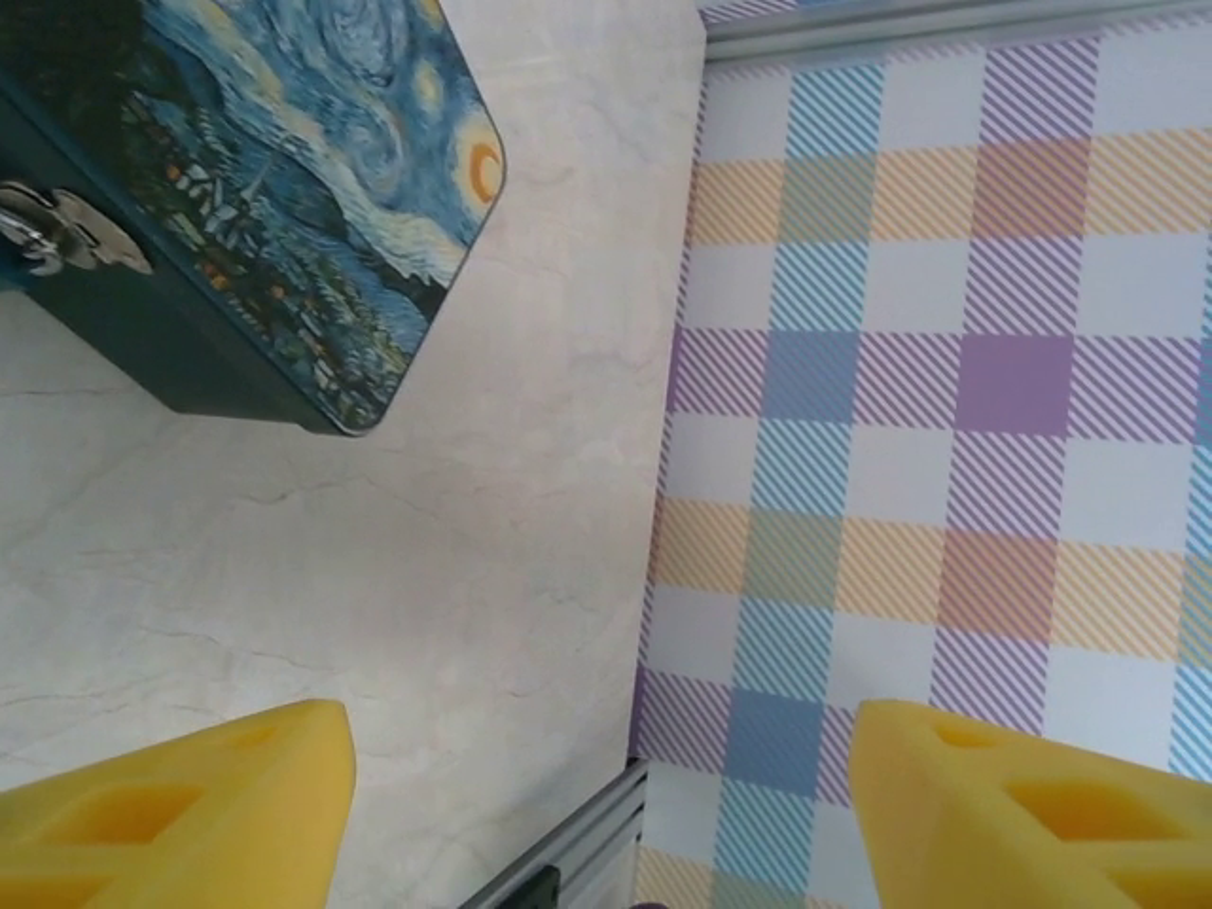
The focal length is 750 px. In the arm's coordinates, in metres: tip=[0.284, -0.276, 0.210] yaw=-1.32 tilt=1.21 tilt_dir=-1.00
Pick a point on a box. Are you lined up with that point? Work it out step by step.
Box: pixel (266, 190)
Spot straight below the gripper: left of the picture
Offset right in the picture ≈ 0.063 m
Offset up in the picture ≈ 0.086 m
Picture right, in the arm's axes = (cos(yaw), sin(yaw)) = (cos(-1.32), sin(-1.32)) = (0.248, -0.969)
Picture up, in the arm's axes = (-sin(yaw), cos(yaw)) = (0.969, 0.248)
Move = offset right · picture right + offset up · picture up = 0.063 · (0.248, -0.969) + 0.086 · (0.969, 0.248) = (0.099, -0.040) m
New position = tip + move = (0.284, -0.276) + (0.099, -0.040) = (0.383, -0.316) m
Distance to move = √(0.099² + (-0.040)²) = 0.107 m
Lined up (within 0.02 m)? 0.107 ≥ 0.02, so no
